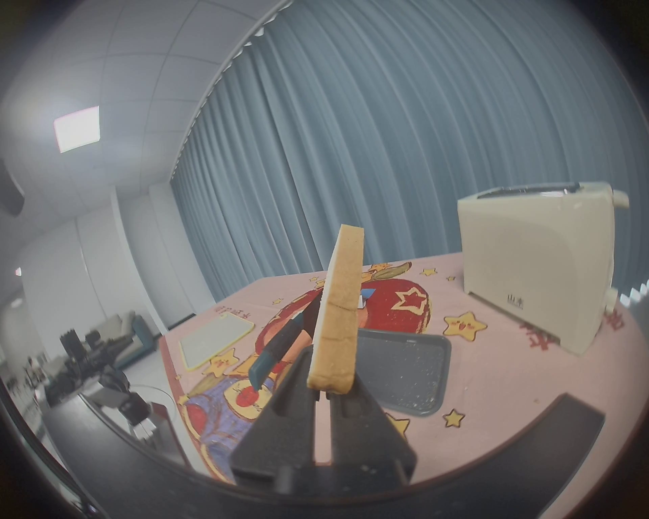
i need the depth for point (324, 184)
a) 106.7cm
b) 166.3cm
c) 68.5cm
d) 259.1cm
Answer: a) 106.7cm
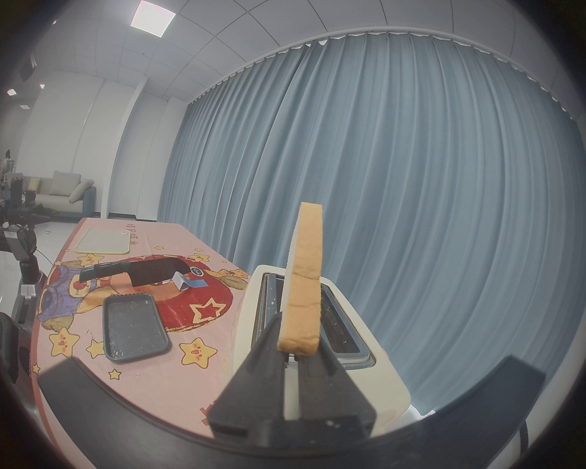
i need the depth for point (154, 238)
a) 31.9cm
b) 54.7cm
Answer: b) 54.7cm
